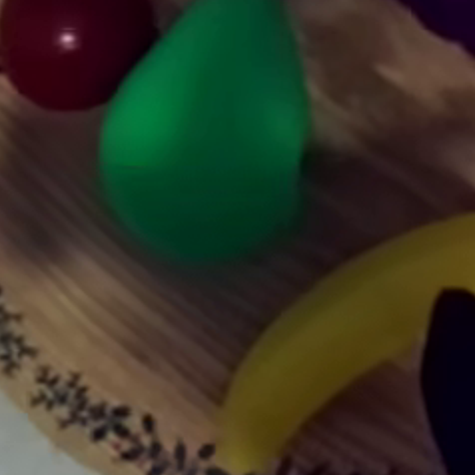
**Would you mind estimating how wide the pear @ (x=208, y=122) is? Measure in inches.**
2.7 in.

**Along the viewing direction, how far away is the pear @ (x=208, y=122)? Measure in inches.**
7.7 in.

